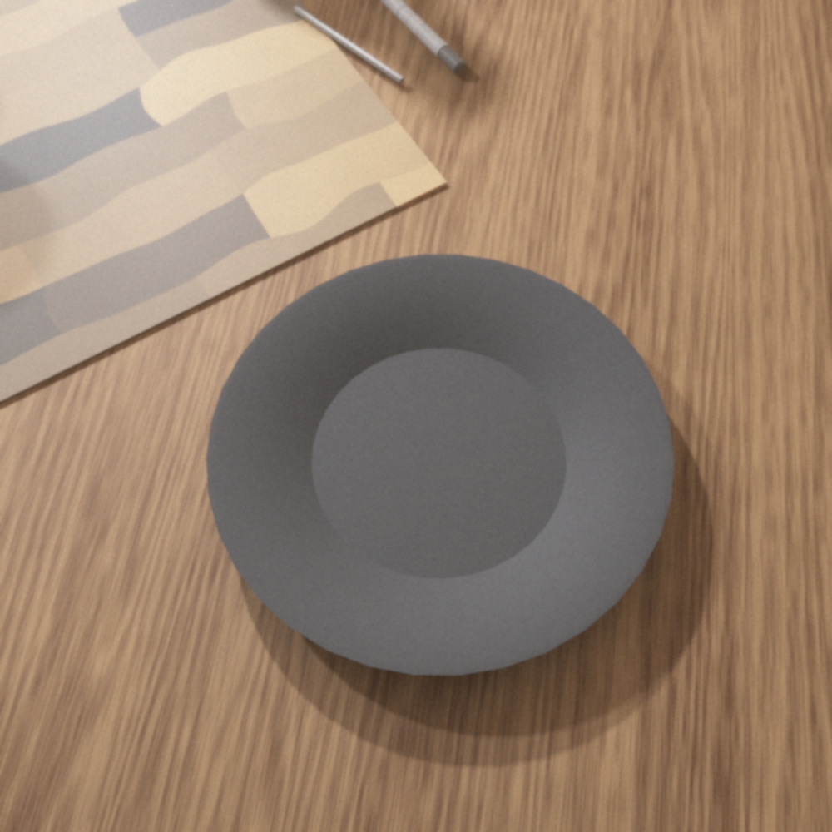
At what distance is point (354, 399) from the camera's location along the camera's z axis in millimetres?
376

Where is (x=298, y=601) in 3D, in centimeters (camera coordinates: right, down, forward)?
(-3.9, 6.1, 32.9)

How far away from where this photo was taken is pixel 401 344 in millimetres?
385

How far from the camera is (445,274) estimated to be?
38.9 centimetres

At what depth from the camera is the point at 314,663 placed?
1.096 ft

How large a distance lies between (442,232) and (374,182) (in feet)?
0.128

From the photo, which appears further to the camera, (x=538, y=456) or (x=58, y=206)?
(x=58, y=206)

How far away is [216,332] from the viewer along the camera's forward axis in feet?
1.303

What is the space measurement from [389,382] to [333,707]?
0.400 ft

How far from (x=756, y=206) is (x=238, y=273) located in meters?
0.219

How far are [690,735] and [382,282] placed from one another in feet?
0.648

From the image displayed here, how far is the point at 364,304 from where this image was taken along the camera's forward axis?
386 millimetres

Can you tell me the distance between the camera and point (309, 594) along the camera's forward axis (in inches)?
13.05

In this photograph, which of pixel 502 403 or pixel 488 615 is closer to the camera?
pixel 488 615

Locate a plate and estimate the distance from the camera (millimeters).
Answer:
(439,464), 363 millimeters

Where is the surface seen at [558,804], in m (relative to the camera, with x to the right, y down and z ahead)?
(0.045, 0.122, 0.311)

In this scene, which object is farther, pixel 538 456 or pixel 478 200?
pixel 478 200

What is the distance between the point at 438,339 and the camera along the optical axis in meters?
0.386
